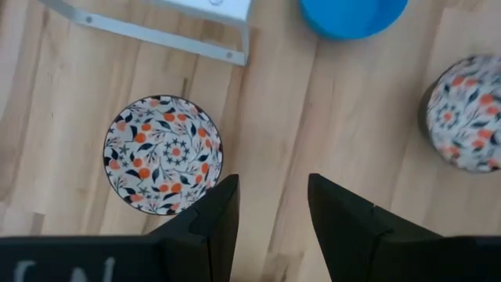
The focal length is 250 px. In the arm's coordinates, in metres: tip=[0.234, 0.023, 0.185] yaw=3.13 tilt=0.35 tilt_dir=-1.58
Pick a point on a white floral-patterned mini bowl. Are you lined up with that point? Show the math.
White floral-patterned mini bowl: pixel (162, 151)
Where the gripper would land: (261, 159)
Error right in the image ≈ -0.118 m
Error up in the image ≈ 0.011 m
Image right, in the arm's axes = (cos(yaw), sin(yaw)) = (cos(3.13), sin(3.13)) = (-1.000, 0.012)
Image up, in the arm's axes = (-sin(yaw), cos(yaw)) = (-0.012, -1.000)
Move = error right × image right + error up × image up = -0.118 × (-1.000, 0.012) + 0.011 × (-0.012, -1.000) = (0.118, -0.012) m
Target = tip + move = (0.234, 0.023) + (0.118, -0.012) = (0.352, 0.011) m
Distance to move = √(0.118² + (-0.012)²) = 0.119 m
Lined up (within 0.02 m)? 0.119 ≥ 0.02, so no
